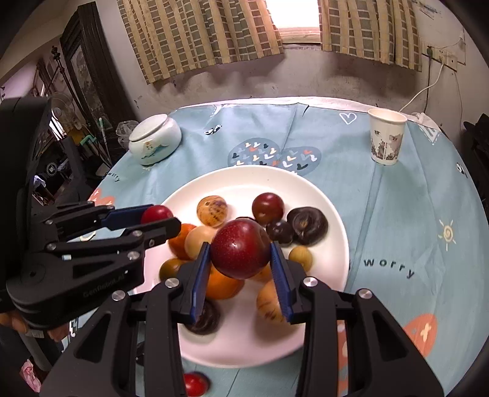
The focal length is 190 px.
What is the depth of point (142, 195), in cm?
33.6
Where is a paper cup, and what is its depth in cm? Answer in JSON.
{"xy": [387, 124], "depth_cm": 20.1}
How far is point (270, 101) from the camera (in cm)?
47.2
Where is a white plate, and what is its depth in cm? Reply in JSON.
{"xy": [245, 339], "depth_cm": 14.8}
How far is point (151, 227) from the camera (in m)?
0.13
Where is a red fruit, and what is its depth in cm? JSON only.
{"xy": [240, 247], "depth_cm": 10.1}
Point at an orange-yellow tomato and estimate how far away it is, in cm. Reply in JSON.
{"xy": [221, 287], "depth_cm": 16.6}
